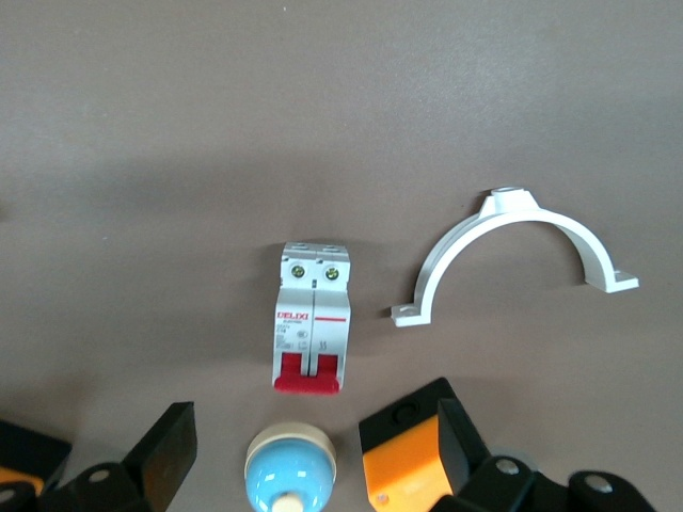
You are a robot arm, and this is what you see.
<question>How much further along its pointing direction must the tool tip go to reach the level of the white circuit breaker?
1) 1.1 cm 2) 1.9 cm 3) 3.4 cm</question>
<answer>3)</answer>
<question>In the wrist cam view, is the white circuit breaker up or down from where the gripper points, and by how much?
1) up 3.2 cm 2) down 3.2 cm</question>
<answer>1)</answer>
<question>How far do I shift left or right to line up with the white circuit breaker?</question>
<answer>left 0.3 cm</answer>
